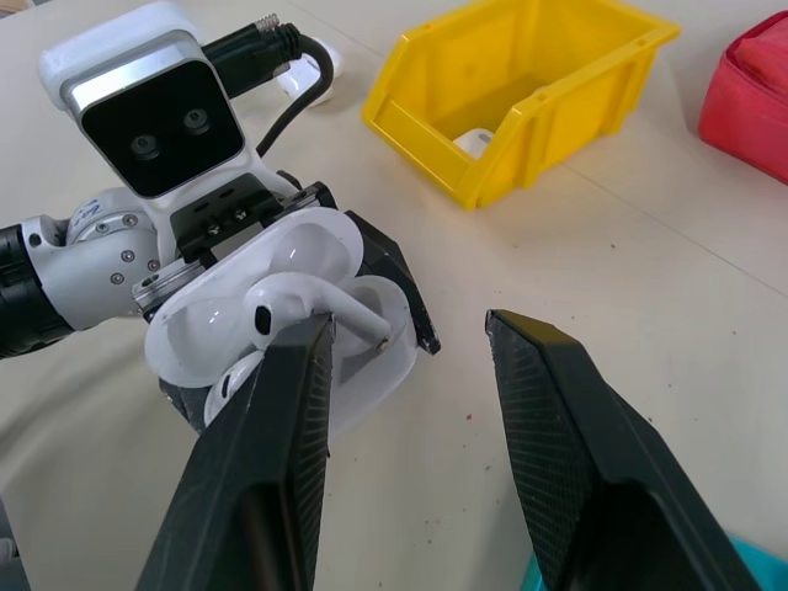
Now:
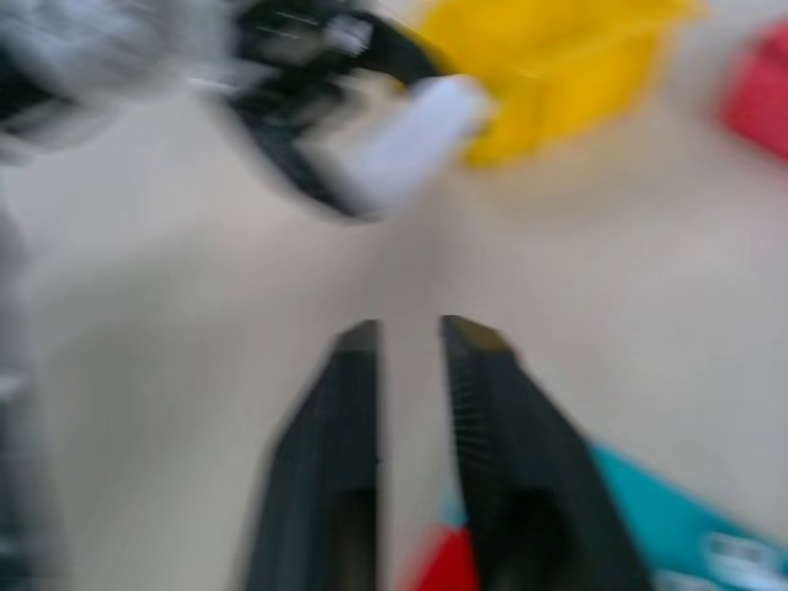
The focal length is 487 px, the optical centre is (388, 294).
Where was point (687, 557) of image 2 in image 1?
out of view
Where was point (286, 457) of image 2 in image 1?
on the gripper
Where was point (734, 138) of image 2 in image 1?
[715, 152]
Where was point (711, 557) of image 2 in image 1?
out of view
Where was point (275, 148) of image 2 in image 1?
hidden
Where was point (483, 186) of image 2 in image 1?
[480, 224]
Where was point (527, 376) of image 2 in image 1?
on the gripper
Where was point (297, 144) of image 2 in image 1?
hidden
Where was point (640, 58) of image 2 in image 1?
[624, 82]
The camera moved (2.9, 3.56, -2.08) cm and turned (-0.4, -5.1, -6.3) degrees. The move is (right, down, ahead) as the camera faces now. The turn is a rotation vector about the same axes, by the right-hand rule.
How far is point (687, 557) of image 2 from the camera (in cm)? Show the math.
Same point in image 1: out of view, so can't triangulate
Estimated depth ≈ 19.7 cm
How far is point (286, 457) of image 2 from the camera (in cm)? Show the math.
Same point in image 1: it moves with the camera, so can't triangulate
Estimated depth ≈ 6.4 cm
